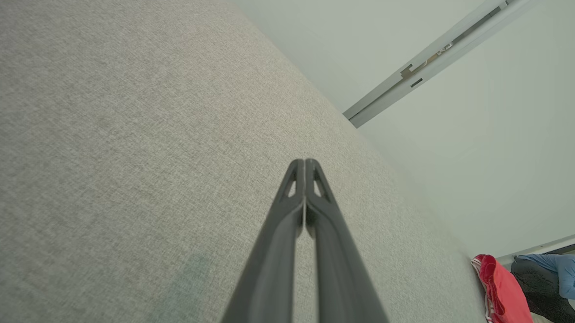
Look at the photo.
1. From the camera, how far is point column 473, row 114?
67.3 centimeters.
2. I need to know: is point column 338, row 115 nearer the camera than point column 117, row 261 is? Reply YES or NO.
NO.
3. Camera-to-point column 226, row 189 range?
18.8 centimeters.
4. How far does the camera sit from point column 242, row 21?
36.4 centimeters.
